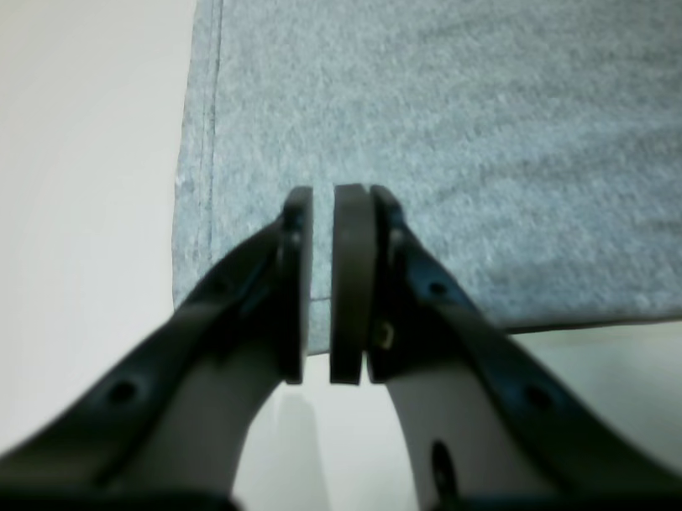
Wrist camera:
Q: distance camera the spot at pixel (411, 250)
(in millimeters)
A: Seen from the camera, the spot at pixel (411, 250) lies at a depth of 95 mm.
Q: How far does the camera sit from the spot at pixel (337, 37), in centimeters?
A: The camera sees the spot at pixel (337, 37) at a depth of 28 cm.
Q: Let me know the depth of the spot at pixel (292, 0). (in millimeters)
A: From the viewpoint of this photo, the spot at pixel (292, 0) is 302 mm away.
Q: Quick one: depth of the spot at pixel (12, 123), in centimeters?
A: The spot at pixel (12, 123) is at a depth of 26 cm.
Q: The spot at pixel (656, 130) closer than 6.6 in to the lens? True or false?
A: False.
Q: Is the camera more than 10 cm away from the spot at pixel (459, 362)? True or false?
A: False.
